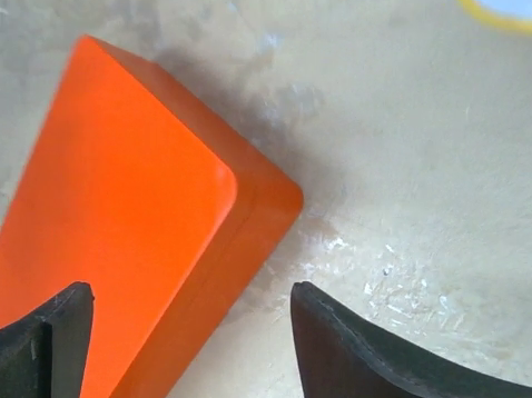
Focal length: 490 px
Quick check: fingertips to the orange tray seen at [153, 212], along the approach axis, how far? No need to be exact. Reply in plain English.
That'd be 11 cm.
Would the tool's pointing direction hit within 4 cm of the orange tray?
No
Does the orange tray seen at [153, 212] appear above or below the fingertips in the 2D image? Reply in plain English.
In the 2D image, the orange tray seen at [153, 212] is above the fingertips.
